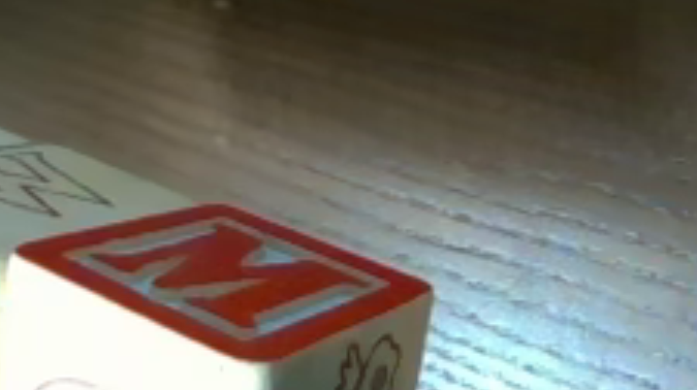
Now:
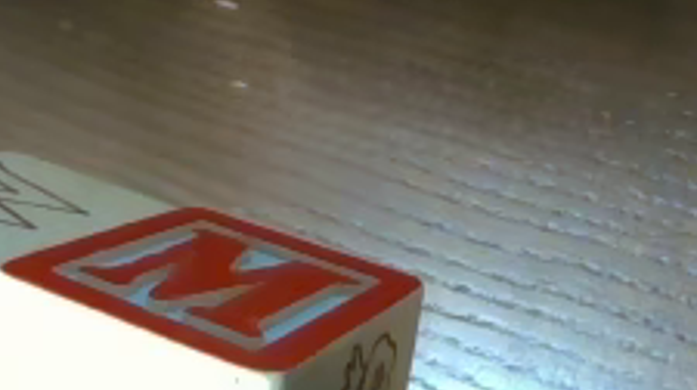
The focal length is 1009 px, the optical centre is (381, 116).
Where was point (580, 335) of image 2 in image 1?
[595, 266]
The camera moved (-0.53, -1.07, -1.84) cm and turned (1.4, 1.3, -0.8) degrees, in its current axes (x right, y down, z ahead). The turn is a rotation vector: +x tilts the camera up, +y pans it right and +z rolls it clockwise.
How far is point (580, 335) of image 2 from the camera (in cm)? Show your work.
Same point in image 1: (595, 266)
Lens distortion: small
Corrected for the turn = (595, 266) rotated by (-1.4, -1.3, 0.8) degrees = (570, 293)
Shift in y = 293 - 335 = -42 px
Pixels from centre = 293 - 116 = 177 px
Depth = (focal length * move down - pixels from centre * move ahead) / shift = (1009 * (-1.07) - 177 * (-1.84)) / (-42) = (-1079.63 - (-325.68)) / (-42) = -753.95 / (-42) = 18.0 cm
